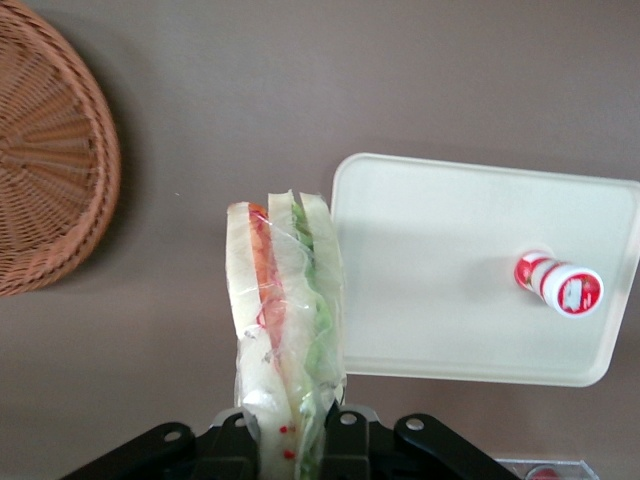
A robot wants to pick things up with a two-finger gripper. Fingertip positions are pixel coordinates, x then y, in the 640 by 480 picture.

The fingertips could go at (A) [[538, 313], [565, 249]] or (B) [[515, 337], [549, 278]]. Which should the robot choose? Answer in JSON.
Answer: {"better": "A", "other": "finger_hits_object"}

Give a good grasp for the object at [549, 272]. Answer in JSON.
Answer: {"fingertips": [[541, 313], [577, 254]]}

